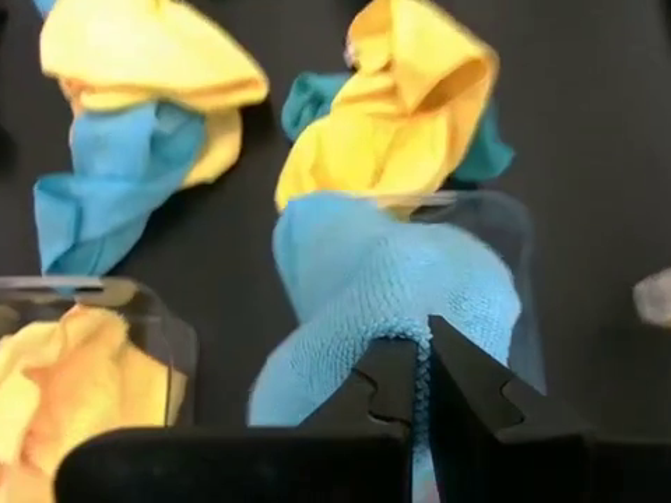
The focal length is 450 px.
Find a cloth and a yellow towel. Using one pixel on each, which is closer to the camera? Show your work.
Cloth: pixel (74, 384), depth ≈ 32.8 cm
Yellow towel: pixel (385, 147), depth ≈ 40.7 cm
Depths: 32.8 < 40.7
Closer: cloth
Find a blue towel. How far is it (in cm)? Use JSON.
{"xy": [487, 159], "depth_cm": 43.0}
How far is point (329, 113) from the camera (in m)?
0.411
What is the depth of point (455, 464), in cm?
7.5
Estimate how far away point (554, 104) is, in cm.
47.1
